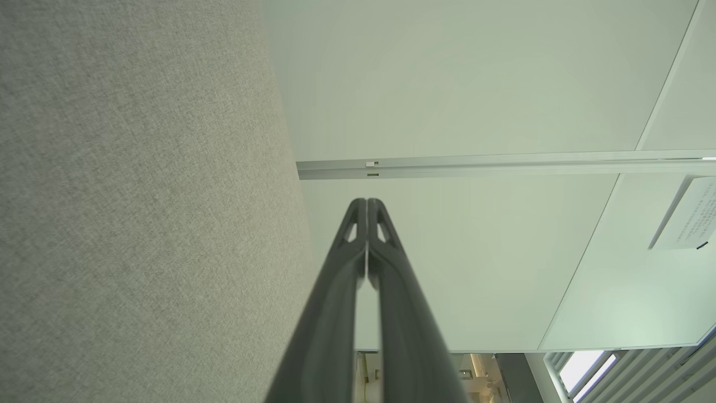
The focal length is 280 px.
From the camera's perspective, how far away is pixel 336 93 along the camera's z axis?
0.703 m

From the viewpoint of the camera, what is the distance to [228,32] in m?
0.256

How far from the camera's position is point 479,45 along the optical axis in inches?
24.34

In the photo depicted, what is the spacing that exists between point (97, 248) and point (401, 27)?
26.31 inches

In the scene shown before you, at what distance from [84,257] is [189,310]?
0.090 m

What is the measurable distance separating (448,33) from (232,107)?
0.555m

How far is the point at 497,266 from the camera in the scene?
0.991 m

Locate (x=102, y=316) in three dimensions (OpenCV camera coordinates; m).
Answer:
(-0.139, 0.067, 0.140)

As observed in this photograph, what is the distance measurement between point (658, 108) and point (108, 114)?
0.988 meters

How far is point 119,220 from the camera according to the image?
150mm

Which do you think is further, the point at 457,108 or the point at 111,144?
the point at 457,108

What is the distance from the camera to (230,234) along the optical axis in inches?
9.89

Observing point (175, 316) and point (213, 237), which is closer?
point (175, 316)

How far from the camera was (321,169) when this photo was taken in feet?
2.726

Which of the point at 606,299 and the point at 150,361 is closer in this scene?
the point at 150,361

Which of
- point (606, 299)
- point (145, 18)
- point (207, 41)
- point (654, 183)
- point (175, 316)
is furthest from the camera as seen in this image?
point (606, 299)

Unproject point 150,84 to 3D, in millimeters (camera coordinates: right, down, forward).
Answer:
(-133, -69, 169)

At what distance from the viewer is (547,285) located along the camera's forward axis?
1014mm

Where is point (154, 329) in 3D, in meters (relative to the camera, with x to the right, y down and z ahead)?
(-0.133, 0.089, 0.171)

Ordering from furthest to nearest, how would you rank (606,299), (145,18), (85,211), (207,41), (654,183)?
(606,299)
(654,183)
(207,41)
(145,18)
(85,211)

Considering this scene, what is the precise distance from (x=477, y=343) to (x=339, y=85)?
1.302 metres

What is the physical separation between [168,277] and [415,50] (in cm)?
65.7

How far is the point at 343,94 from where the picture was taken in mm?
704
